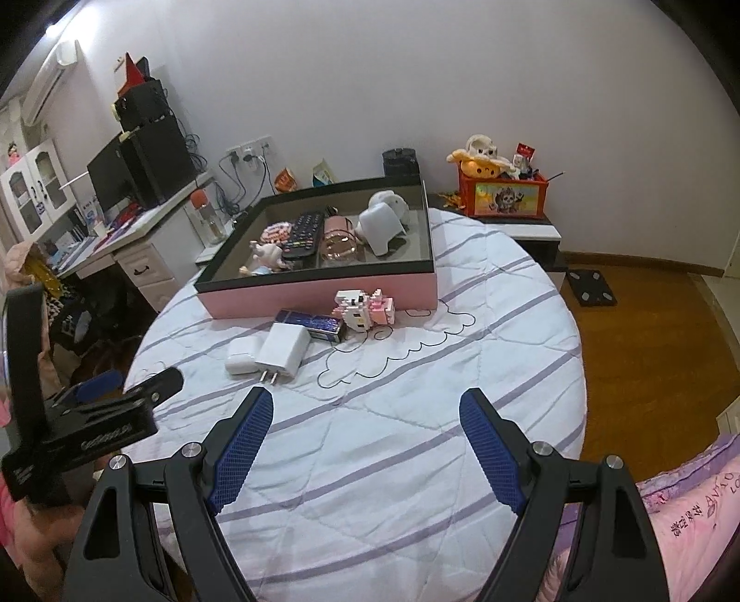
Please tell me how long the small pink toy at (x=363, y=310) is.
Approx. 6.0 centimeters
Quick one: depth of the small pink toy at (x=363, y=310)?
Approx. 25.7 centimeters
